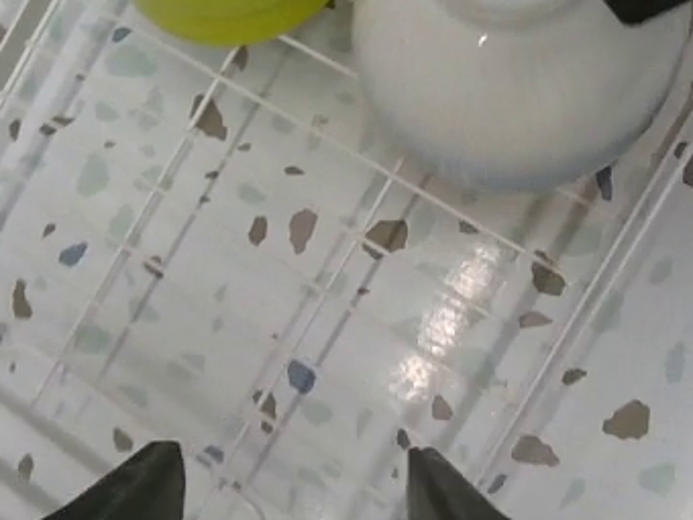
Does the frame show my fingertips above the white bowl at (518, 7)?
No.
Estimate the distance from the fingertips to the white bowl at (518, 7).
Around 15.7 centimetres to the white bowl at (518, 7).
